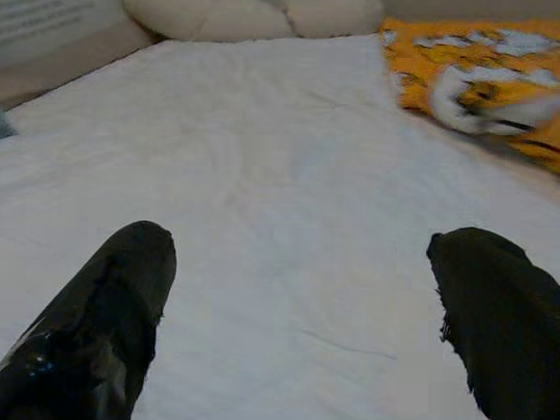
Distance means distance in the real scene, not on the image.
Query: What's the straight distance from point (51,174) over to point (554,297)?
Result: Roughly 57.4 centimeters in a straight line.
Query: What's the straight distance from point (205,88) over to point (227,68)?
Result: Roughly 14.3 centimeters in a straight line.
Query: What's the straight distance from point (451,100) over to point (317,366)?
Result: Roughly 44.1 centimeters in a straight line.
